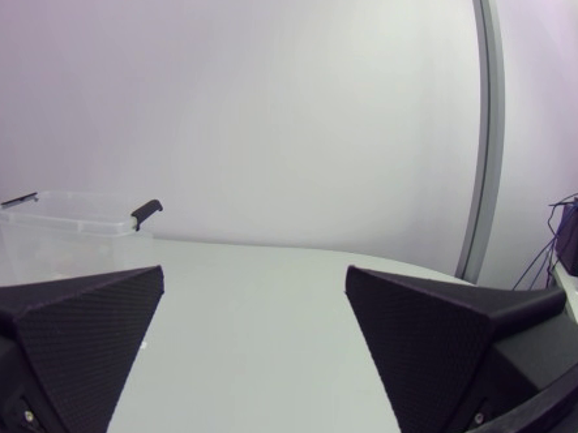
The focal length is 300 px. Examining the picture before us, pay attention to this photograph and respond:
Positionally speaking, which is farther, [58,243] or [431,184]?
[431,184]

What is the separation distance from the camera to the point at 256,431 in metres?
0.26

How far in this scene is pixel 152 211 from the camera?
421mm

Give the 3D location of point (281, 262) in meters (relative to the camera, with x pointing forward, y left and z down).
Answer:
(0.717, 0.018, 0.113)

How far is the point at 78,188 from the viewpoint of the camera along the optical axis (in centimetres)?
74.0

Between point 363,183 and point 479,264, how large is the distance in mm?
396

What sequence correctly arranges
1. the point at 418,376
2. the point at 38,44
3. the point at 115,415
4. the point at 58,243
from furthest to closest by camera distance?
the point at 38,44, the point at 58,243, the point at 115,415, the point at 418,376

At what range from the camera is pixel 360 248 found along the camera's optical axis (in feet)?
2.85

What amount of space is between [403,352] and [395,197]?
828mm

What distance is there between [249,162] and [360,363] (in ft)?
1.87

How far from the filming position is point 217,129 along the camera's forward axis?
2.441ft

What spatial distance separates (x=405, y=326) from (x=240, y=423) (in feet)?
0.95

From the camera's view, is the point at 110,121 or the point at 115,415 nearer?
the point at 115,415

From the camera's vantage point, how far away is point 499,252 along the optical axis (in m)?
0.92

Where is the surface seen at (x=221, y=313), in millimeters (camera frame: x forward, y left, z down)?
(478, 112, 167)

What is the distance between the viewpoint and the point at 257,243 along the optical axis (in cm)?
83.5

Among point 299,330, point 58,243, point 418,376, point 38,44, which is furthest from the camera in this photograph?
point 38,44

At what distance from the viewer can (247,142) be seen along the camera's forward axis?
761 mm

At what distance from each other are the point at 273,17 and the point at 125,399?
0.88 meters

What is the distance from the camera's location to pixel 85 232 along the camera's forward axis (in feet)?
1.04

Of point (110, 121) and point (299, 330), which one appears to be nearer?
point (299, 330)

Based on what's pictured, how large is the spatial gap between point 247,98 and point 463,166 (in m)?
0.70

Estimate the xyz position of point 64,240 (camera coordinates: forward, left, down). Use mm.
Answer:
(328, 311, 40)
